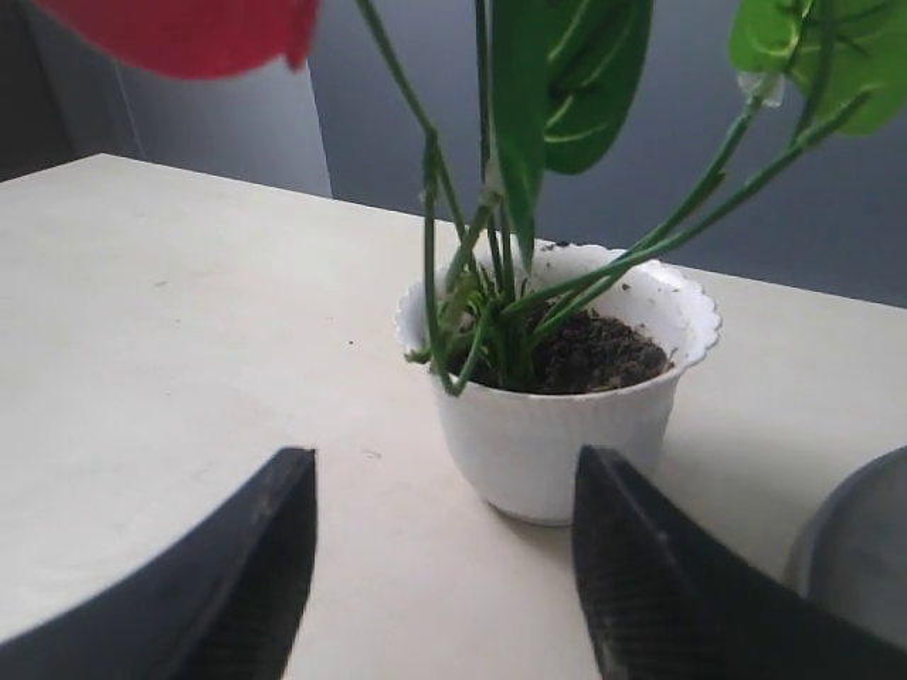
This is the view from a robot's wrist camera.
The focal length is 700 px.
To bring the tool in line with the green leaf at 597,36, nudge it right.
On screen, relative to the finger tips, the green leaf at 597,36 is higher.
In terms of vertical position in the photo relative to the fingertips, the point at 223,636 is further down.
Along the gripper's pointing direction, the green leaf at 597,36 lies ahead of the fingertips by 0.053m.
